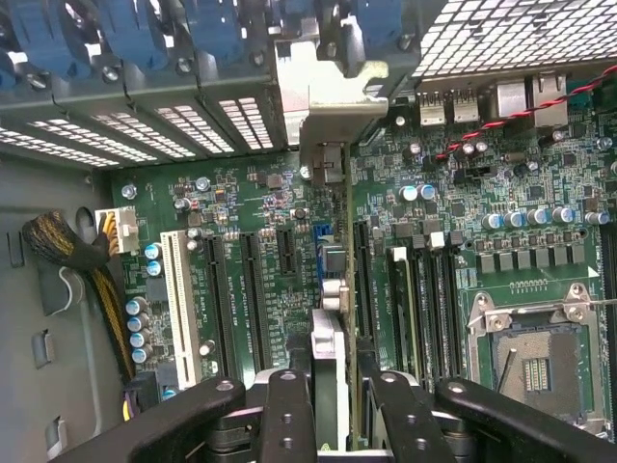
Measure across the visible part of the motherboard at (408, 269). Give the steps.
Actual span ≈ 28.0 cm
Endpoints: (123, 269), (605, 269)
Span in the image = 605 − 123 = 482 px
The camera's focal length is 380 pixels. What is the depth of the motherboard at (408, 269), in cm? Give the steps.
Distance = focal length × actual span / span in the image = 380 × 28.0 / 482 = 22.1 cm
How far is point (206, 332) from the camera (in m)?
0.218
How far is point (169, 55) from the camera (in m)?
0.101
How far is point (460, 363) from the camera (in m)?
0.218
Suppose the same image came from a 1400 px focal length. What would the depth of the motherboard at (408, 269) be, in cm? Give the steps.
Distance = focal length × actual span / span in the image = 1400 × 28.0 / 482 = 81.3 cm
